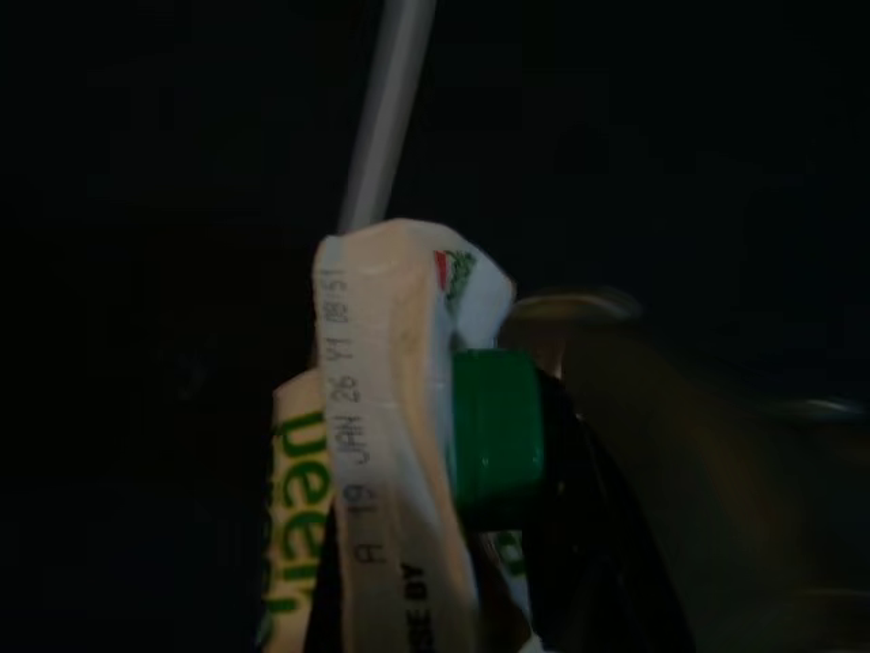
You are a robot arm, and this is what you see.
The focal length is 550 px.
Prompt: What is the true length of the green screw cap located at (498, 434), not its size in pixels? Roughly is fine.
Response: 3 cm

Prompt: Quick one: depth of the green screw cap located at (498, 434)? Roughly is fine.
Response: 8 cm

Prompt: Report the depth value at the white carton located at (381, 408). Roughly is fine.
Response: 7 cm

